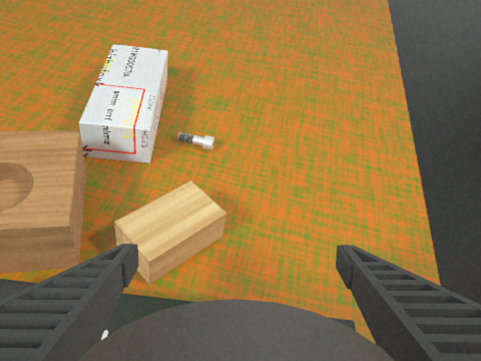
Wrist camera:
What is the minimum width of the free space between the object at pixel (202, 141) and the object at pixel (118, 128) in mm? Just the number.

15

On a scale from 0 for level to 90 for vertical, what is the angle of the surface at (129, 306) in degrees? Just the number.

0

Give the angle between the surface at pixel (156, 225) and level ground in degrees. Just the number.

0

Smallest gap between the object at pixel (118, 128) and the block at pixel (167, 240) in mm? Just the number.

42

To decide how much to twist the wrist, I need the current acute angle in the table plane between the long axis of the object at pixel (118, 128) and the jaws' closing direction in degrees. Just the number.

89

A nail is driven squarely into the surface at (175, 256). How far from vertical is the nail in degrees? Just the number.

90

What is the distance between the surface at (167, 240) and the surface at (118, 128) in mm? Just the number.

83

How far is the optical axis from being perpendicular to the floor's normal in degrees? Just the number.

44

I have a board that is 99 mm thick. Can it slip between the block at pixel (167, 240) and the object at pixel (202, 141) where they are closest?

No

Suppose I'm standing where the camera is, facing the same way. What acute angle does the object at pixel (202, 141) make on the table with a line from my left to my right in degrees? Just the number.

11

